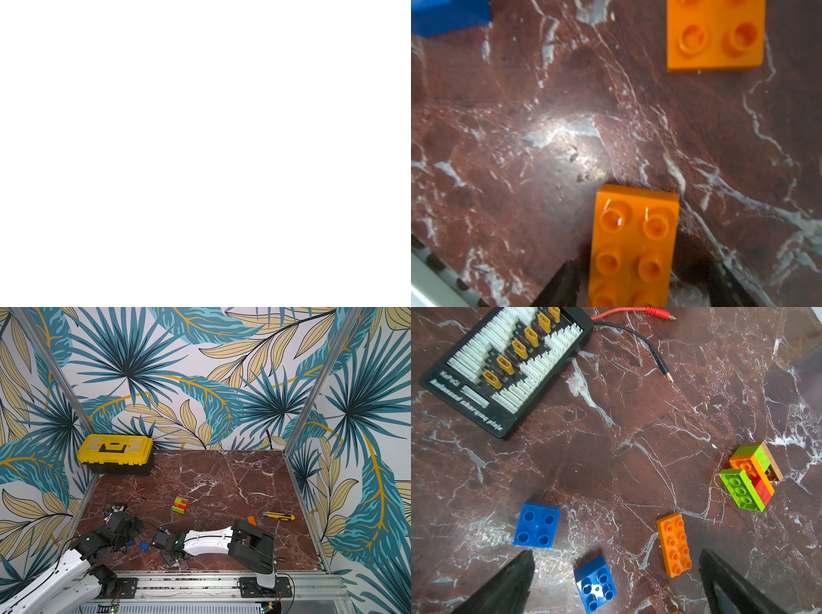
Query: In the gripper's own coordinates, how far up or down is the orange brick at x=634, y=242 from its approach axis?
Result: 17 mm up.
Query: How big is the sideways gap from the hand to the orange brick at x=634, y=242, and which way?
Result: 3 mm to the left.
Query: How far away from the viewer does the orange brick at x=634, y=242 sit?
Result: 88 mm.
